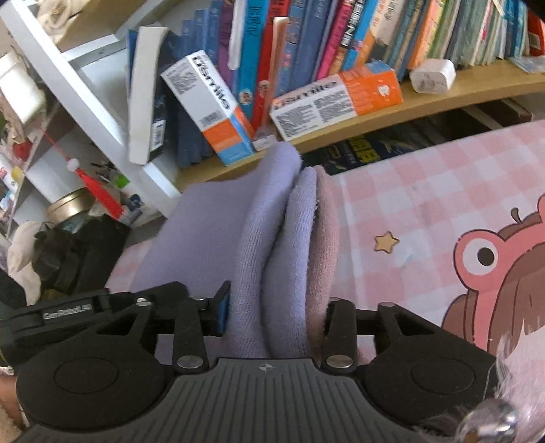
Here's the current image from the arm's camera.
How far away from the viewer does the point at <251, 67> sit in cm? Digits only. 26.8
From the viewpoint of this shot, is the point at <250, 92> under 20 cm away? True or false? False
So which is further, the point at <469, 285> or the point at <347, 131>? point at <347, 131>
What's the depth to the point at <391, 325> in cm? Digits only. 7.0
Depth of the point at <203, 70> from the viewer in cm? Digits only. 24.0
Need depth of the point at <283, 76> from the camera. (Unit: cm) Digits only. 27.2
